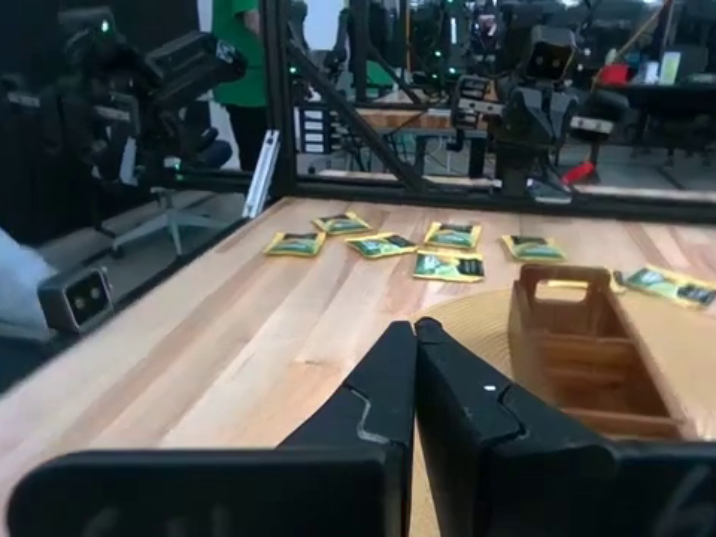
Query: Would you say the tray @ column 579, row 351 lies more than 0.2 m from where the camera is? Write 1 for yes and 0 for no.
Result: 1
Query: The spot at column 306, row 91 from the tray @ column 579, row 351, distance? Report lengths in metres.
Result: roughly 0.630 m
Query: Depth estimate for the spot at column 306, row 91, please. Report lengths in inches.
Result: roughly 31.4 in
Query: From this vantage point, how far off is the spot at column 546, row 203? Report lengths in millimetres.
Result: roughly 707 mm
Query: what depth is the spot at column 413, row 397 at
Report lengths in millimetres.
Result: roughly 74 mm
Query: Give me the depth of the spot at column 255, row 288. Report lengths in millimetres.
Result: roughly 511 mm
